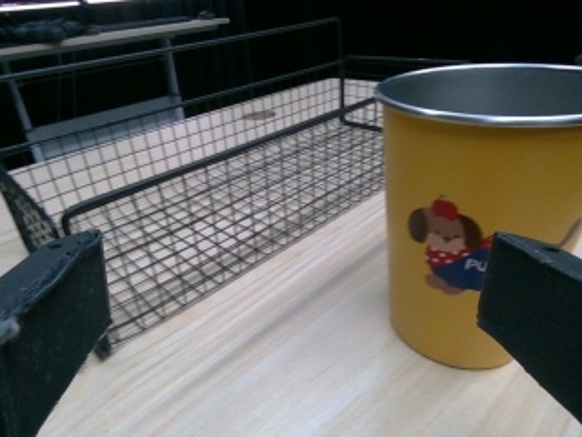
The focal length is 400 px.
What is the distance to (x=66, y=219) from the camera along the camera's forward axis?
149mm

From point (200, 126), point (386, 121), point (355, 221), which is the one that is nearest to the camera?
point (386, 121)

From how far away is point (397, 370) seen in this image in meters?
0.176

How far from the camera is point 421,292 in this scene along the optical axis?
163 millimetres

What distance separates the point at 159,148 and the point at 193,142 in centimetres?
4.3

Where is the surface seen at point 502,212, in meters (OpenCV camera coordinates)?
(0.066, -0.002, 0.129)

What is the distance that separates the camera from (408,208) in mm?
149

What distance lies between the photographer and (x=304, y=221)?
291mm

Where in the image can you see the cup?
(501, 210)

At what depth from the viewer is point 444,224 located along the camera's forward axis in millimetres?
140

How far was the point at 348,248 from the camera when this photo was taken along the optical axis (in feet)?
0.852

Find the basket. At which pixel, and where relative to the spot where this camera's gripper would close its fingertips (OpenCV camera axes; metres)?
(219, 182), offset (-0.066, -0.040, 0.241)

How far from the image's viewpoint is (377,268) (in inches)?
9.47

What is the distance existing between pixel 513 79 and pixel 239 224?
7.30 inches

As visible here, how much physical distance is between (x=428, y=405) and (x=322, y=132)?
353mm

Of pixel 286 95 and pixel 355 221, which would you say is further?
pixel 286 95

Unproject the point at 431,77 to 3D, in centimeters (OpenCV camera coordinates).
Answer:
(6.2, -6.2, 18.0)

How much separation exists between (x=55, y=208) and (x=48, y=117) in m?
1.771

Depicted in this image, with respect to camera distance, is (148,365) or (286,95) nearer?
(148,365)
